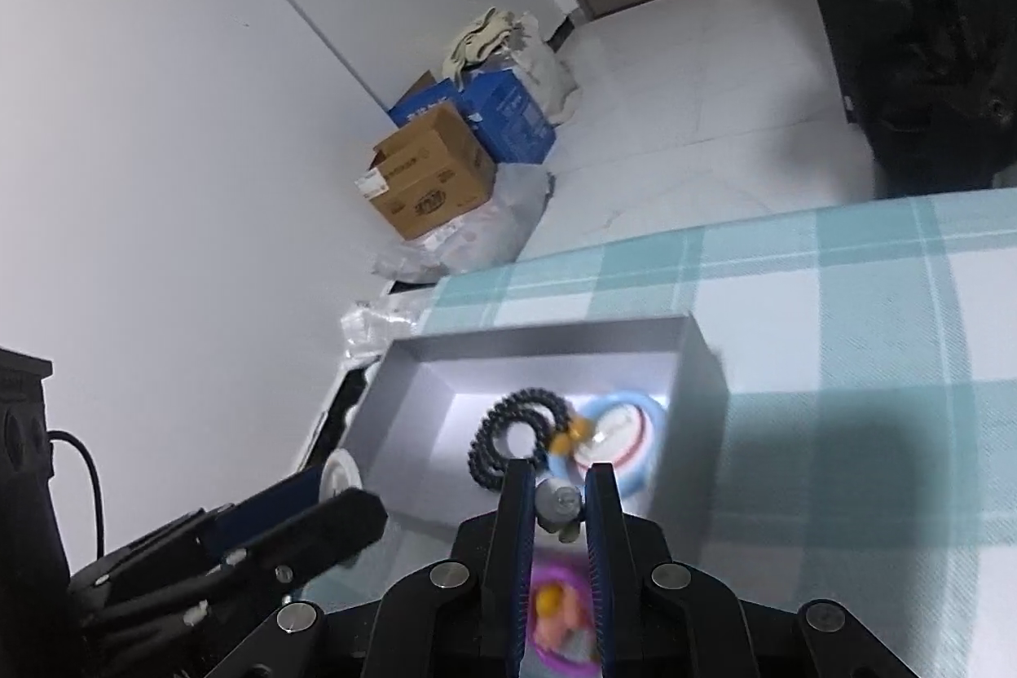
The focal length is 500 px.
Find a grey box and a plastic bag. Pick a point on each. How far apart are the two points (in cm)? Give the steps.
Grey box: at (424, 404), depth ≈ 30.1 cm
Plastic bag: at (483, 238), depth ≈ 108.6 cm
Difference across the image ≈ 28.7 cm
Depth difference = 108.6 − 30.1 = 78.5 cm
Total distance = √(difference across the image² + depth difference²) = √(28.7² + 78.5²) = 83.6 cm
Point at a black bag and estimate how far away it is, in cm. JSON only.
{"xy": [922, 121], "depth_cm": 29.4}
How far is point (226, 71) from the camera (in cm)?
82.7
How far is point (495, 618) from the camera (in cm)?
6.9
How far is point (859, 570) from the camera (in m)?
0.149
